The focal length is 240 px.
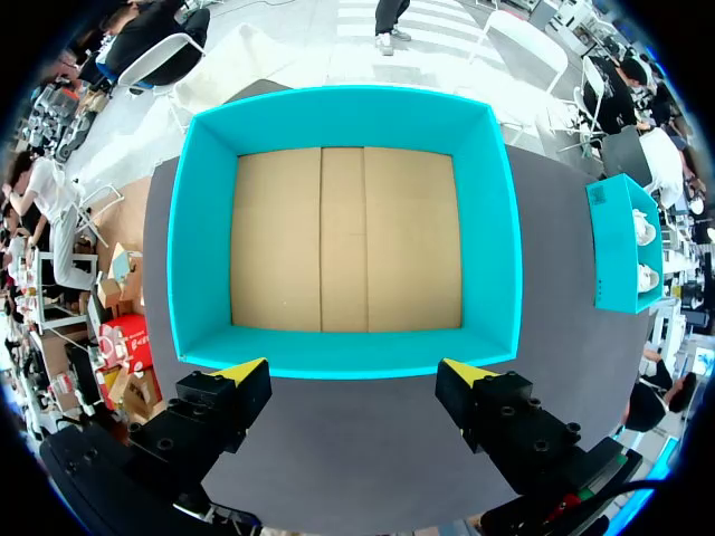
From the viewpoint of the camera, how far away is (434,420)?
34.0 centimetres

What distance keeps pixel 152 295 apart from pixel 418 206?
512 millimetres

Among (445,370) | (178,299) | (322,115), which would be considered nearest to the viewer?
(445,370)

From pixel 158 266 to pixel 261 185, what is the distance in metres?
0.26

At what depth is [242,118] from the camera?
0.751 ft

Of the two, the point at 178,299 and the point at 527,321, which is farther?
the point at 527,321

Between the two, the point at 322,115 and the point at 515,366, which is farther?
the point at 515,366

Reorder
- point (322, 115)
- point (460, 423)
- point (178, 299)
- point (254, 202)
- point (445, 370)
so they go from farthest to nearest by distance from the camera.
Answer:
1. point (254, 202)
2. point (322, 115)
3. point (178, 299)
4. point (445, 370)
5. point (460, 423)

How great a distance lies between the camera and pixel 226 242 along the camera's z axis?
1.048ft

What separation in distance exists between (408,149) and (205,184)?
30.4cm

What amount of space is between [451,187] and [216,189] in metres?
0.35

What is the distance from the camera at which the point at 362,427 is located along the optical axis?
1.113 feet

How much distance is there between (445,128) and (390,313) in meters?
0.28

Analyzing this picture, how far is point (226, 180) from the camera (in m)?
0.30

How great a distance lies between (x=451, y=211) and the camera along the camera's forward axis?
1.095 ft

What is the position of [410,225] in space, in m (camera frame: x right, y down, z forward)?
(0.080, -0.071, 0.333)

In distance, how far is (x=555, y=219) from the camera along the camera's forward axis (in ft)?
1.12

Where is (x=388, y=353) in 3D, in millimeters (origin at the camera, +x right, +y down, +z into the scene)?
(35, 86, 244)

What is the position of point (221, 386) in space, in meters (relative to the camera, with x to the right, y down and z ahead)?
(-0.047, 0.040, 0.067)

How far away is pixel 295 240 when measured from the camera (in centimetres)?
33.1

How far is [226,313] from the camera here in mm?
316

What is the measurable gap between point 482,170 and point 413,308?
0.704 feet

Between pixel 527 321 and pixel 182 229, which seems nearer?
pixel 182 229
